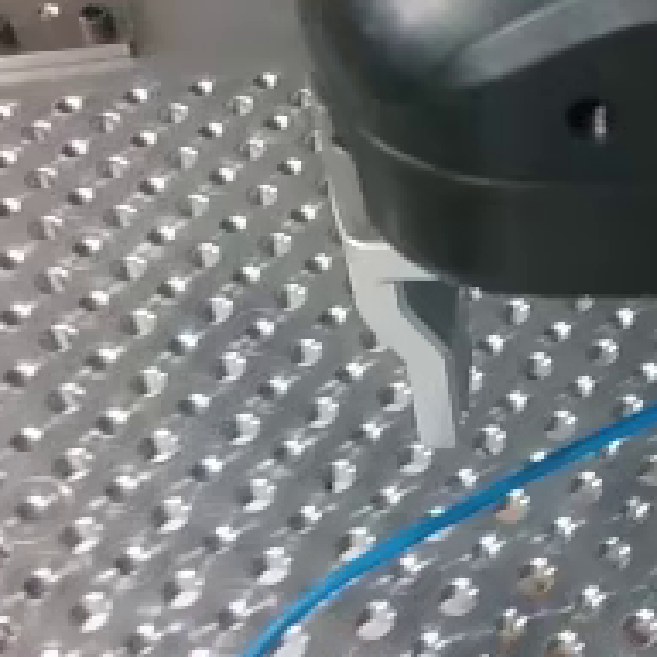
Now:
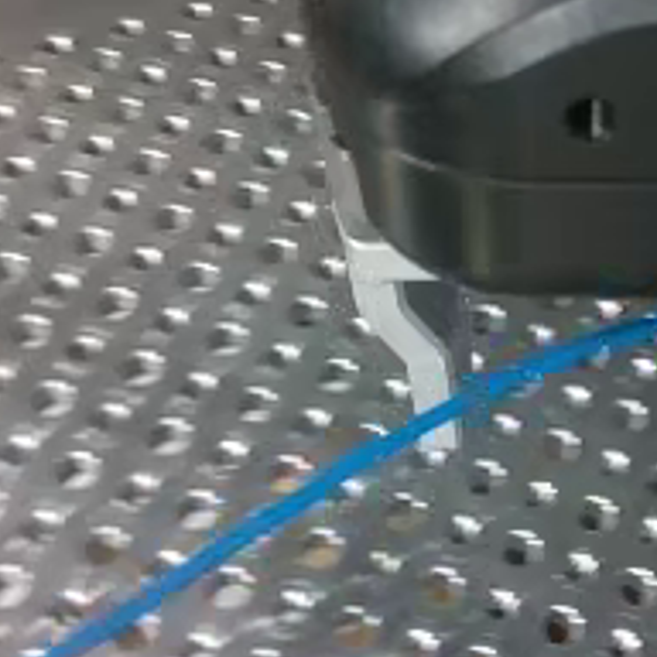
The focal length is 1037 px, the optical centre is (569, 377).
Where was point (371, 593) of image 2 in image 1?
[618, 530]
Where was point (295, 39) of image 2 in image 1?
hidden
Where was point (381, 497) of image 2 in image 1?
[631, 455]
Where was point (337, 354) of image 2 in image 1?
[601, 335]
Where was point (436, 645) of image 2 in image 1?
out of view
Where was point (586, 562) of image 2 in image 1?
out of view
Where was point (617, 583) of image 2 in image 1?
out of view
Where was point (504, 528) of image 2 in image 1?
out of view
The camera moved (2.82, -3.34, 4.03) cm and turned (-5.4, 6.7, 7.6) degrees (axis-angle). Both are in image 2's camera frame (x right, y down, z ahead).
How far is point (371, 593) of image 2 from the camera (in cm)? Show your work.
In image 1: (618, 530)
Lens distortion: small
Corrected for the turn = (618, 530) rotated by (5.4, -6.7, -7.6) degrees = (510, 432)
Shift in y = 432 - 593 = -161 px
Pixels from centre = 432 - 377 = 55 px
Depth = (focal length * move down - pixels from centre * move ahead) / shift = (1037 * (-3.34) - 55 * 4.03) / (-161) = (-3463.58 - 221.65) / (-161) = -3685.23 / (-161) = 22.9 cm
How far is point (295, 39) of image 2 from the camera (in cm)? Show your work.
In image 1: hidden, so can't triangulate
Estimated depth ≈ 30.7 cm
